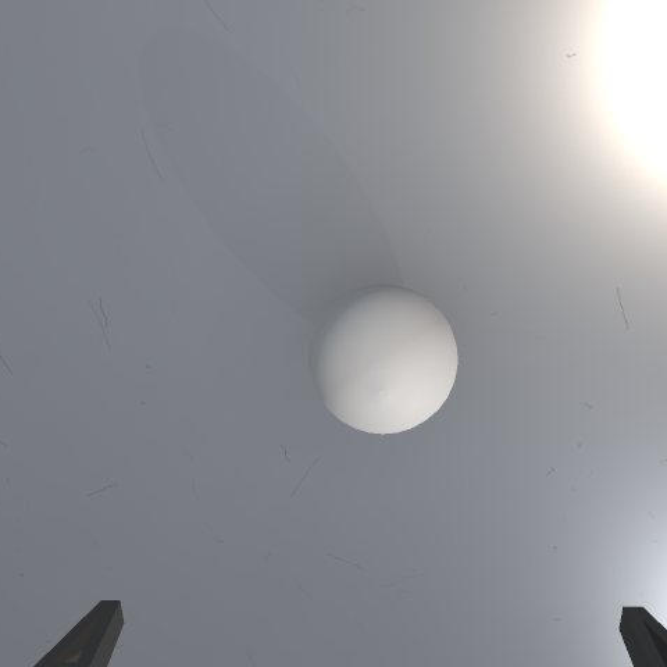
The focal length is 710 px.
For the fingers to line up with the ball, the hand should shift 0.003 meters to the right.
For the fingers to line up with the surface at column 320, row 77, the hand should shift 0.013 meters to the left.
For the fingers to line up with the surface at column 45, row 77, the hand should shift 0.085 meters to the left.
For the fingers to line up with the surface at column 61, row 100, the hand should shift 0.081 meters to the left.
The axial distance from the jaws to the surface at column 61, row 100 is 0.106 meters.
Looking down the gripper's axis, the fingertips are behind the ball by 0.067 meters.
